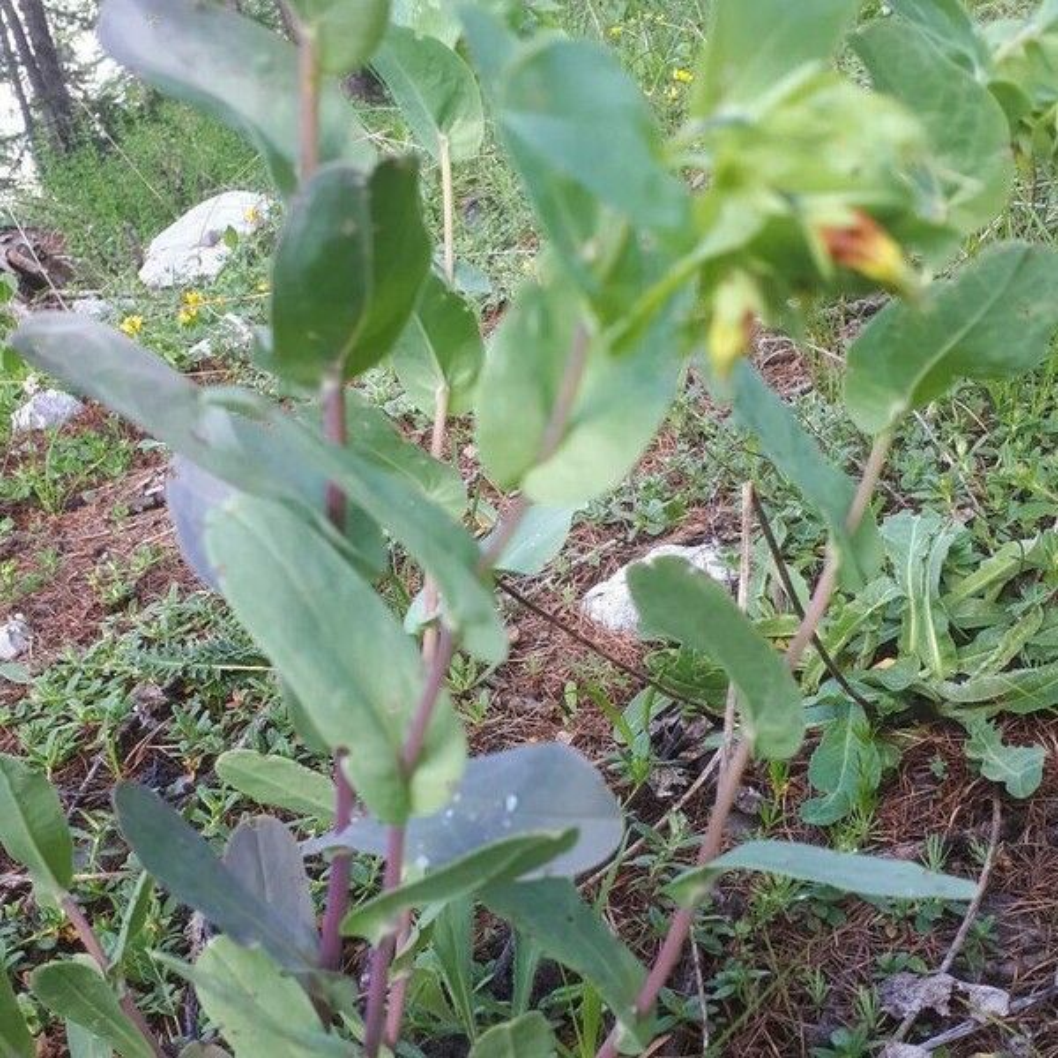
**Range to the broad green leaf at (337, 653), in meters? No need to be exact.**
0.39 meters

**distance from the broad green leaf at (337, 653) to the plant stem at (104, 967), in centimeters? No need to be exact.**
18 centimeters

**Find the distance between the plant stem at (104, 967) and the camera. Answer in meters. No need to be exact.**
0.52 meters

